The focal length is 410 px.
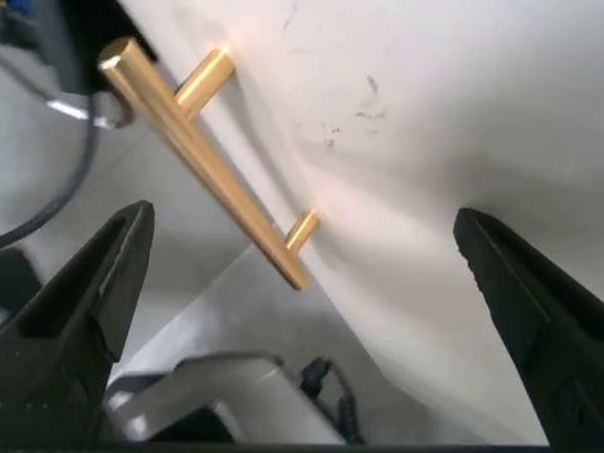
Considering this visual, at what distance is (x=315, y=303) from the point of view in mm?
849

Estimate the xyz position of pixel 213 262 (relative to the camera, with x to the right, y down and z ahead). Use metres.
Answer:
(-0.202, 0.081, 0.919)

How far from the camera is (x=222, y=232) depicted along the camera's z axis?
0.898 metres

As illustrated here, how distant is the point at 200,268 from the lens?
0.904 m

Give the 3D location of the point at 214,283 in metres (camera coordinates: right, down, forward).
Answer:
(-0.205, 0.134, 0.950)

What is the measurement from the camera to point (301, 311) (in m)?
0.851

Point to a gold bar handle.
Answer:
(209, 160)

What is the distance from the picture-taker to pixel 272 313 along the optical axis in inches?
34.47

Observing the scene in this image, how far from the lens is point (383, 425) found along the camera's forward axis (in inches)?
27.13

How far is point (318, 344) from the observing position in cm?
80.5

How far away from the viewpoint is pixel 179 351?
3.006 ft
